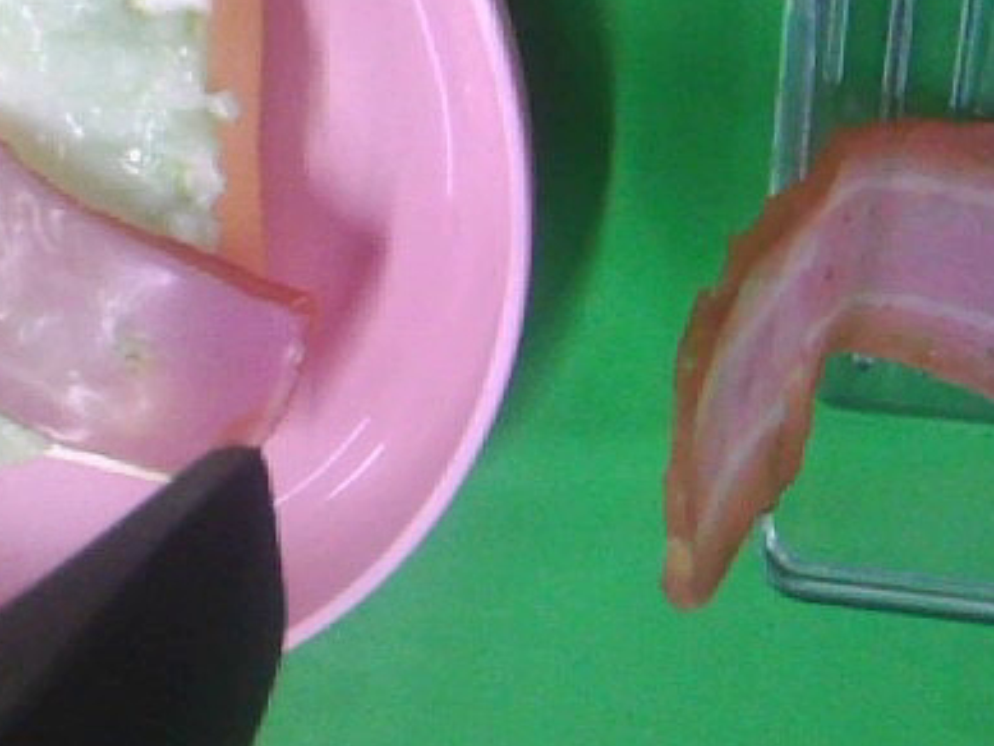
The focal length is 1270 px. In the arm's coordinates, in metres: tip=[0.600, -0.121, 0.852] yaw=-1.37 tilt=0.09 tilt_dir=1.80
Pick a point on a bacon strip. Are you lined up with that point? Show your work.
Bacon strip: pixel (103, 335)
Where the gripper would land: (670, 396)
Gap right in the picture ≈ -0.096 m
Gap up in the picture ≈ -0.027 m (as if seen from straight overhead; perspective puts the point's pixel above the landing spot)
Picture right, in the arm's axes = (cos(yaw), sin(yaw)) = (cos(-1.37), sin(-1.37)) = (0.199, -0.980)
Picture up, in the arm's axes = (-sin(yaw), cos(yaw)) = (0.980, 0.199)
Move = gap right × picture right + gap up × picture up = -0.096 × (0.199, -0.980) + (-0.027) × (0.980, 0.199) = (-0.046, 0.089) m
Target = tip + move = (0.600, -0.121) + (-0.046, 0.089) = (0.554, -0.032) m
Length of the move = √((-0.046)² + 0.089²) = 0.100 m
Lined up (within 0.02 m)? 0.100 ≥ 0.02, so no
